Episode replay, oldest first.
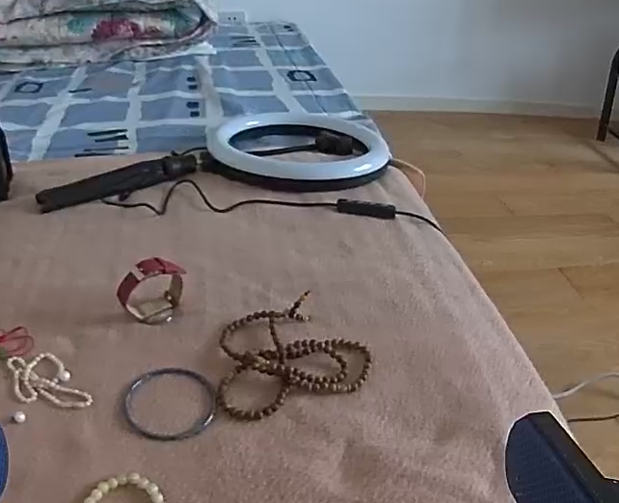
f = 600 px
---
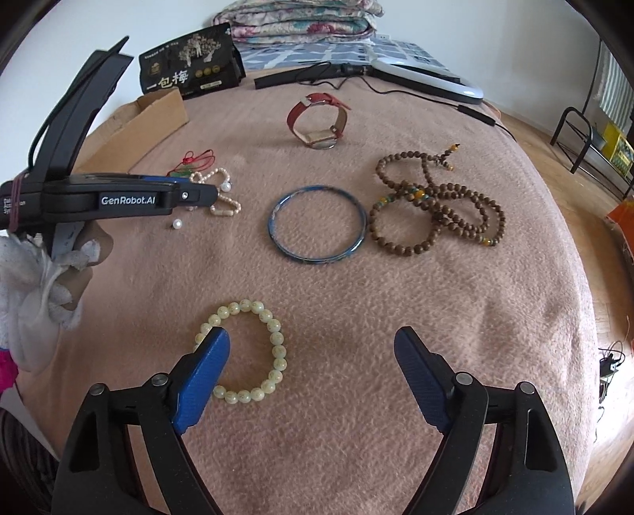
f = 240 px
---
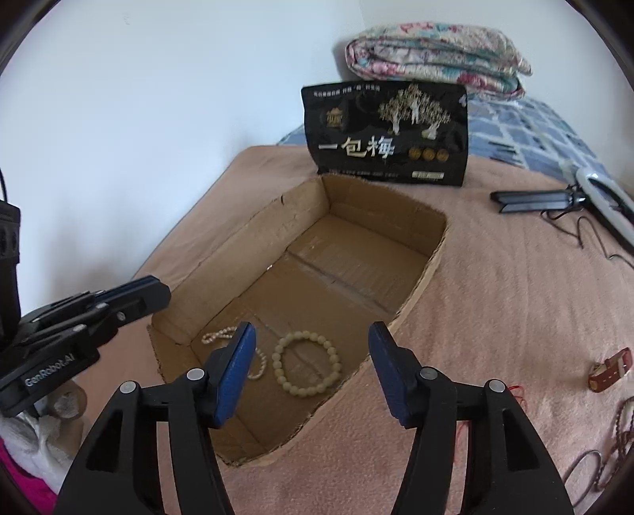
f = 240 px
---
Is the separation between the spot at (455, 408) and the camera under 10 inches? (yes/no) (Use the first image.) No.
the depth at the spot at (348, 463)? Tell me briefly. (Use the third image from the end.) I'd say 15.4 inches.
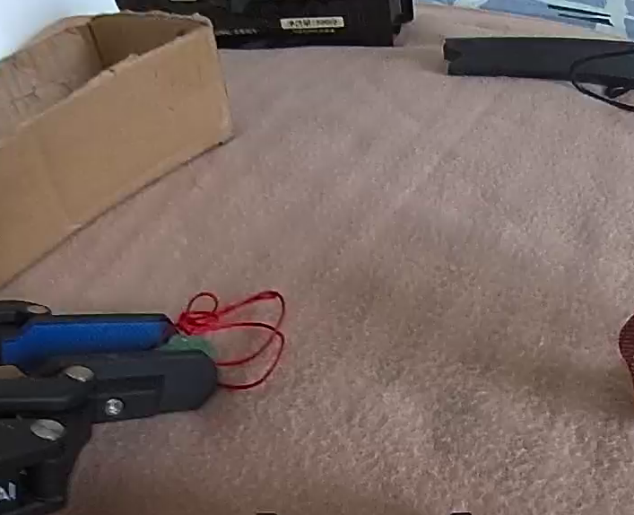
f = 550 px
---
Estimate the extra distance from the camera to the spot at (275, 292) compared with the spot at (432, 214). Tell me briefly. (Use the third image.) Close to 2.3 inches.
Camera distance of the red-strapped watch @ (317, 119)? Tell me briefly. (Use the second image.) Somewhere near 10.2 inches.
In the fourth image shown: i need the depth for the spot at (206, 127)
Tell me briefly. It's about 10.5 inches away.
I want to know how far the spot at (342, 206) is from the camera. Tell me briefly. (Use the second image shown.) Looks like 7.0 inches.
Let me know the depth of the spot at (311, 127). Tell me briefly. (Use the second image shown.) I'd say 9.8 inches.
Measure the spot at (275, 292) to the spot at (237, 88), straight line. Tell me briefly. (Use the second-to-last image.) Just about 19.6 inches.
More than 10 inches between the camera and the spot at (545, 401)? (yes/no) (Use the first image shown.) Yes.
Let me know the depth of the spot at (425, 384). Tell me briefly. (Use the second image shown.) 2.7 inches from the camera.
